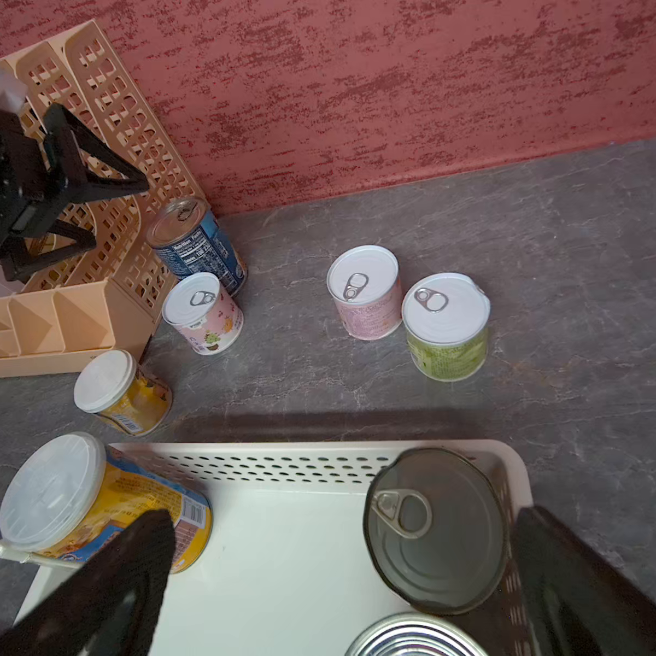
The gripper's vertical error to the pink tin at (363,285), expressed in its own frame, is 4.8 cm down.
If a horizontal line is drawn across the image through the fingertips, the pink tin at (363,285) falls above it.
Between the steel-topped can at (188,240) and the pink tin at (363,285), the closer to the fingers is the pink tin.
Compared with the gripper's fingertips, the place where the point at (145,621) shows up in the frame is lower.
